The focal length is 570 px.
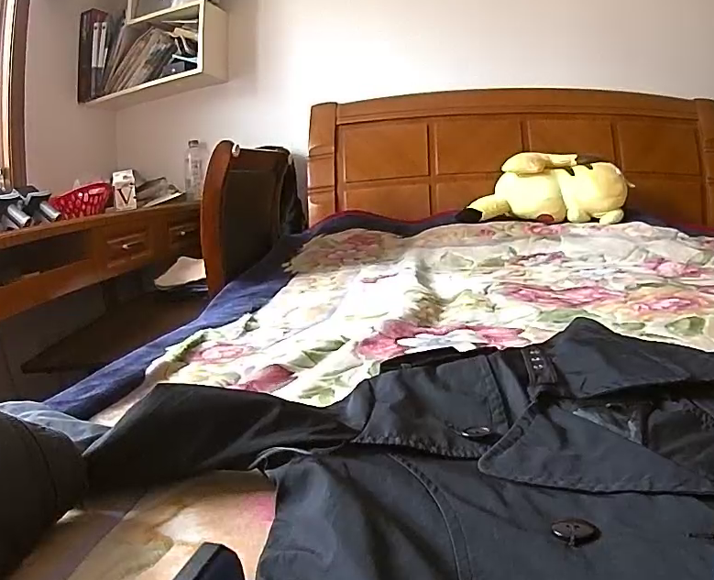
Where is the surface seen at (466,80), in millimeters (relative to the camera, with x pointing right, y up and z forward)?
(355, 758, 1908)

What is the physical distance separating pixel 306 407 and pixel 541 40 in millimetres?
1863

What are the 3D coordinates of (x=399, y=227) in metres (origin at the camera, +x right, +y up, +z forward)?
(0.122, 0.188, 1.705)

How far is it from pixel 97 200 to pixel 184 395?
157.4 centimetres

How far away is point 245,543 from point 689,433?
0.326 meters

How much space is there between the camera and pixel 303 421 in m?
0.391

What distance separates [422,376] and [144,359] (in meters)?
0.455

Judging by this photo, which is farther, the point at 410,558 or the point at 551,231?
the point at 551,231

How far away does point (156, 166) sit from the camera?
2148mm

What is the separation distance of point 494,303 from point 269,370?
1.345ft

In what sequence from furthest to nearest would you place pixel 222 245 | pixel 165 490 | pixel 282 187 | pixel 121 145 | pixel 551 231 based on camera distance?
pixel 121 145, pixel 282 187, pixel 551 231, pixel 222 245, pixel 165 490

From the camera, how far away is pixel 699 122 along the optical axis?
1705mm

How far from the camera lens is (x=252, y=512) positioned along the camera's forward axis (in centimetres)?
35.2

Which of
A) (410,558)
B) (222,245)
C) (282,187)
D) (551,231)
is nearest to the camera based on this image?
(410,558)

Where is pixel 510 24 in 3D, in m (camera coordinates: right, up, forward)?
(0.496, 0.981, 1.846)

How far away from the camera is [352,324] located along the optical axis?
891mm

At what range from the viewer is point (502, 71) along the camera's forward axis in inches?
74.04

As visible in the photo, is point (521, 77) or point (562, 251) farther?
point (521, 77)

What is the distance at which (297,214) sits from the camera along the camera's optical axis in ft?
6.586

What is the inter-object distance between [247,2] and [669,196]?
1.716m

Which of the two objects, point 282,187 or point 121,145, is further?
point 121,145

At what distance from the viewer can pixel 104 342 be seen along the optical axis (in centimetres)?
130.7

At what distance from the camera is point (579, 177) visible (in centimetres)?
155.9
